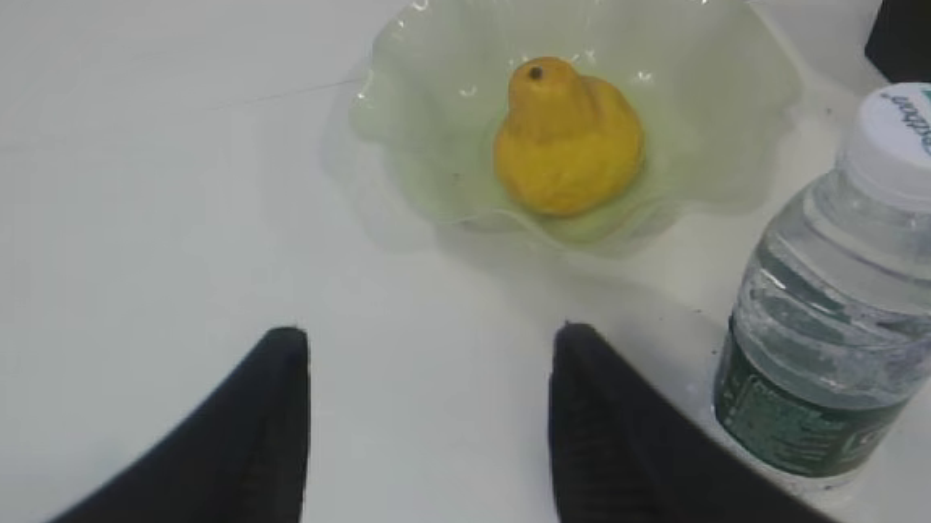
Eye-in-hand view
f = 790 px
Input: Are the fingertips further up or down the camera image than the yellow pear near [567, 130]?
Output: down
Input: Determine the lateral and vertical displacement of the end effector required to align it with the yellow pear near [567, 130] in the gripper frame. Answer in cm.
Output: right: 6.8; down: 4.2
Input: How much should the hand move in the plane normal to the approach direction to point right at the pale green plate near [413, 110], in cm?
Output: left: 0.5; down: 5.5
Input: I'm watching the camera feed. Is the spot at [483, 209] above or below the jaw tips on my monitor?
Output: above
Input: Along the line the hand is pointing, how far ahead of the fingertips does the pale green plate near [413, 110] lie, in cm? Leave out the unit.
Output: 33.1
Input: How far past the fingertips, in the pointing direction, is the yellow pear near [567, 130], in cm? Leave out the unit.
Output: 25.4
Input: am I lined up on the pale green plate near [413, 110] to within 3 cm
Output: no
